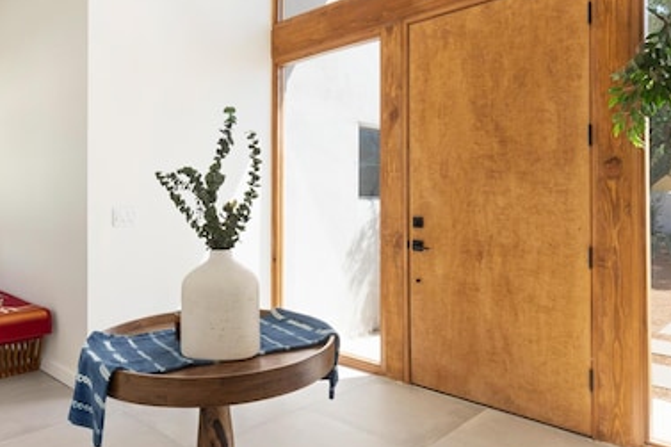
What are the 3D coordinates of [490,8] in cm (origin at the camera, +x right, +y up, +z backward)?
(88, 125, -320)

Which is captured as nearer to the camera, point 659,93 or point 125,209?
point 659,93

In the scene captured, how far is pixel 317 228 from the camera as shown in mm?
5114

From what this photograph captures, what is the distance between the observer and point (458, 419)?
3160 mm

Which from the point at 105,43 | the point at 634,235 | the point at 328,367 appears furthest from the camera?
the point at 105,43

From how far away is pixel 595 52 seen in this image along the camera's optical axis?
285cm

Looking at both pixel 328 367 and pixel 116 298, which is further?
pixel 116 298

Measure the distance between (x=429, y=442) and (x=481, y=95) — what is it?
1927 mm

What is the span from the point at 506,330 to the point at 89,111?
9.28 ft

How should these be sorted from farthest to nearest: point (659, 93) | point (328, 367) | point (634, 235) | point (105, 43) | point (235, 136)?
1. point (235, 136)
2. point (105, 43)
3. point (634, 235)
4. point (659, 93)
5. point (328, 367)

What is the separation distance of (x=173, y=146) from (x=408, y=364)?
7.16 ft

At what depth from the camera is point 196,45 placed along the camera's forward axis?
3.91 meters

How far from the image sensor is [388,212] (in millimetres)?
3753

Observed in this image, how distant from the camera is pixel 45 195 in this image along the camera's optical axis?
12.3ft

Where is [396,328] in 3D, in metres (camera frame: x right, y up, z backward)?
(0.39, -0.69, -3.74)

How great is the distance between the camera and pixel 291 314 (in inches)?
83.5

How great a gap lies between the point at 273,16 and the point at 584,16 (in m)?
2.47

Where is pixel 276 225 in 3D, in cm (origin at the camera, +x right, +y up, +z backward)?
(-50, -1, -451)

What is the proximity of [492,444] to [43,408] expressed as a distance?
2.51 m

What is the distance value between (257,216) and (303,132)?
0.98m

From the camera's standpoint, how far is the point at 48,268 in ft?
12.2

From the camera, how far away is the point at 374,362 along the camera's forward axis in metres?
3.95

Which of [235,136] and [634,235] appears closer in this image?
[634,235]
